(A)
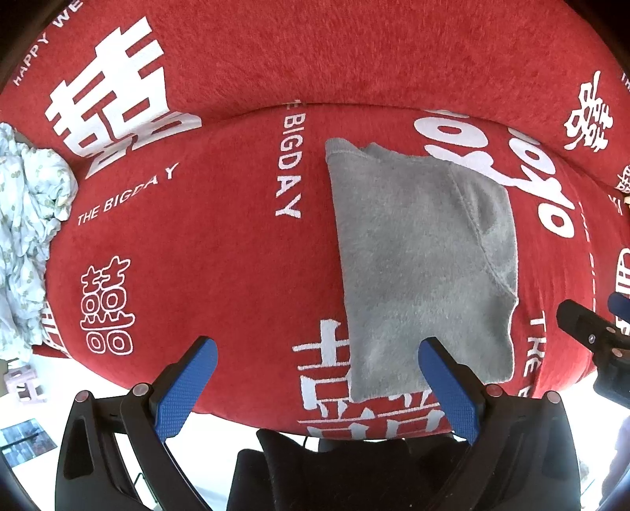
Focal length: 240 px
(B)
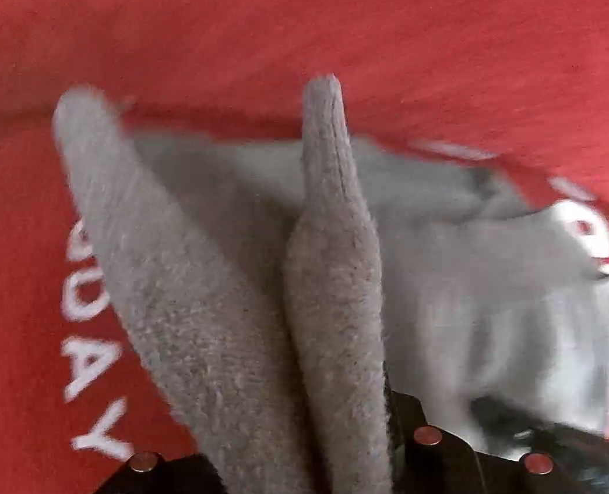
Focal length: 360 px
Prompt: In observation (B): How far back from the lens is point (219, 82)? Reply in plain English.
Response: 20.3cm from the camera.

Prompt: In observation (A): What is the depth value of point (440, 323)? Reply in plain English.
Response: Roughly 22.9cm from the viewpoint.

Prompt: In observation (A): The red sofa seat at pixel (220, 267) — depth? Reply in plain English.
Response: 32.1cm, roughly.

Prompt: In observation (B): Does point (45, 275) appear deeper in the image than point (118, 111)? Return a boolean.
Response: False

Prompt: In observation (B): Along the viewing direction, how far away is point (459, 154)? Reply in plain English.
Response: Estimated at 26.6cm.

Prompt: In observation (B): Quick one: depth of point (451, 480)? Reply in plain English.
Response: I'd estimate 5.8cm.

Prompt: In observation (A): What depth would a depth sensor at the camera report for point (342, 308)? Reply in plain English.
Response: Around 28.9cm.

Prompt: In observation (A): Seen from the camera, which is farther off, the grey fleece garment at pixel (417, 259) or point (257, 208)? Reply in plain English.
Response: Point (257, 208) is deeper.

